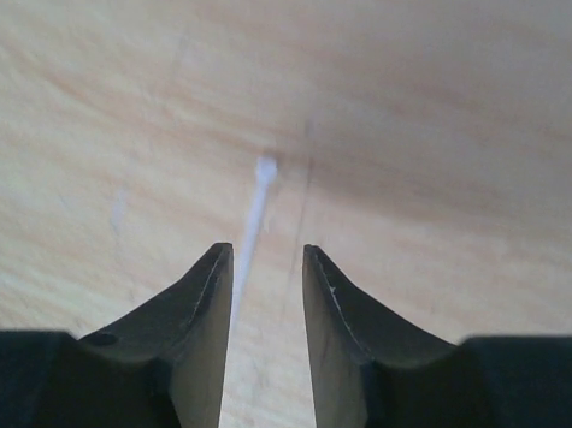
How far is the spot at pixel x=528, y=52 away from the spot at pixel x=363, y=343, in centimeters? Just about 15.9 cm.
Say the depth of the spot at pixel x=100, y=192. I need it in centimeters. Looks like 19.7 cm.
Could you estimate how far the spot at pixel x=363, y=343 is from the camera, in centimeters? The spot at pixel x=363, y=343 sits about 7.4 cm away.
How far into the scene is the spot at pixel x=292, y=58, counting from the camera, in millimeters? 186 mm from the camera.
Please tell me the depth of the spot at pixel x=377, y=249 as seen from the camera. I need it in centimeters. Estimated at 19.5 cm.
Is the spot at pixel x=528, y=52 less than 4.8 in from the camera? No
